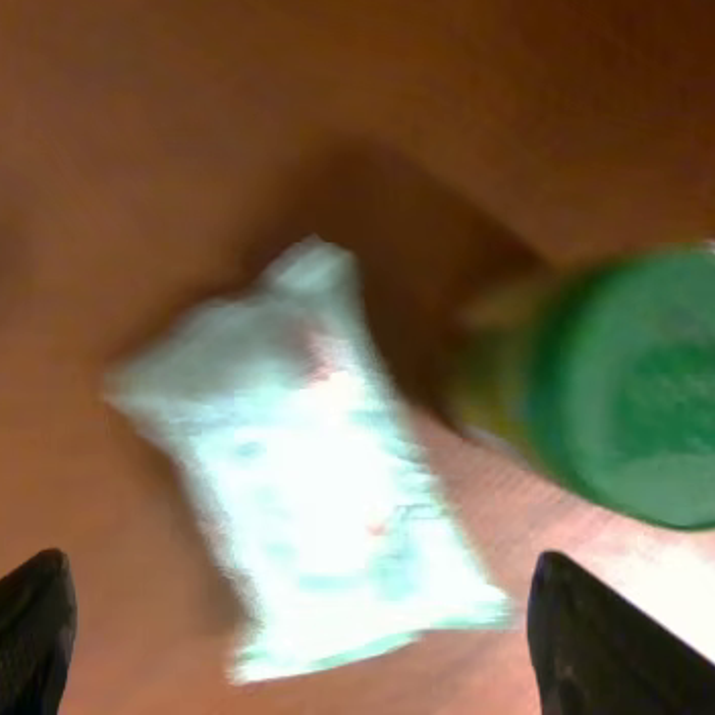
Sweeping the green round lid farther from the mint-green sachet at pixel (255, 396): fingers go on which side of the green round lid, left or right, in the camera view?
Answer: left
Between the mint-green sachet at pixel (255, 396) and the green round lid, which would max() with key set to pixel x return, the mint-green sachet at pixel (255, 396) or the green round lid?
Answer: the green round lid
